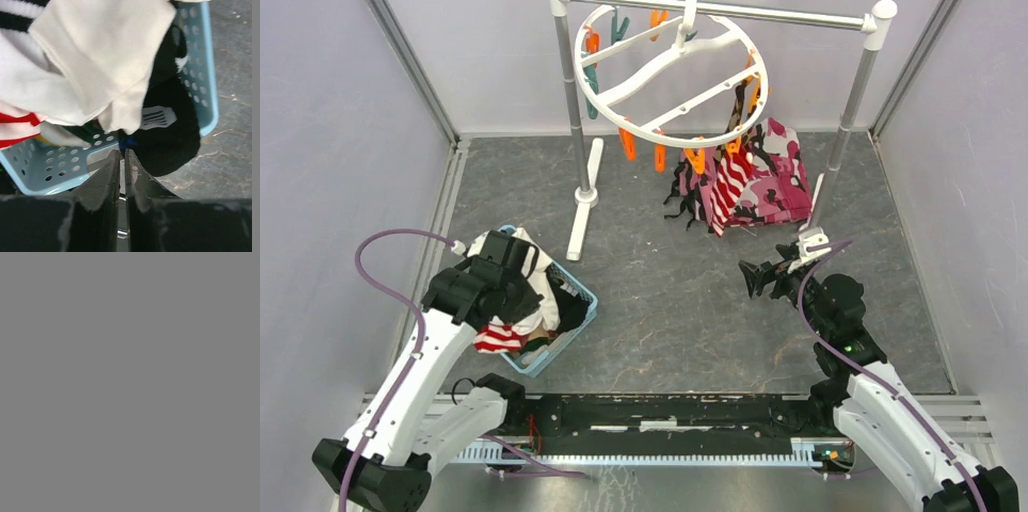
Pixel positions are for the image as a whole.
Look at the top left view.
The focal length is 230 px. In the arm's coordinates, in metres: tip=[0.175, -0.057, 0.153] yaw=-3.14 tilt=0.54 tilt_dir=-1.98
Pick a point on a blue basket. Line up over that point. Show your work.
Blue basket: pixel (200, 63)
Going straight down, the gripper lands at: (105, 120)
Error right in the picture ≈ 0.095 m
Error up in the picture ≈ 0.048 m
Picture right, in the arm's axes = (cos(yaw), sin(yaw)) = (cos(-3.14), sin(-3.14)) = (-1.000, -0.002)
Picture up, in the arm's axes = (-sin(yaw), cos(yaw)) = (0.002, -1.000)
Move = error right × picture right + error up × picture up = 0.095 × (-1.000, -0.002) + 0.048 × (0.002, -1.000) = (-0.095, -0.048) m
Target = tip + move = (0.175, -0.057) + (-0.095, -0.048) = (0.080, -0.105) m
Length of the move = √((-0.095)² + (-0.048)²) = 0.106 m
Lined up before the move (within 0.02 m)? 0.106 ≥ 0.02, so no
